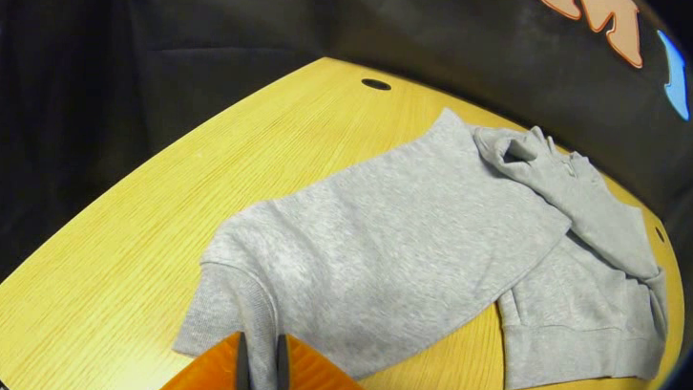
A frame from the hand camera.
Input: i need the depth for the spot at pixel <231, 32>
[millimeters] Return JSON.
Output: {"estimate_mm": 509}
Input: Which has the larger distance to the camera, the sweatshirt seen at <393, 259> or the spot at pixel <427, 83>? Return JSON.
Output: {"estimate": "spot at pixel <427, 83>"}
Input: Compute the depth difference, the spot at pixel <474, 26> minus the table seen at <106, 268>. [millimeters] Return JSON.
Output: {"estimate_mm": 341}
Input: Now find how far the table seen at <106, 268> is from the spot at pixel <42, 50>. [millimeters] Return JSON.
Output: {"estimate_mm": 441}
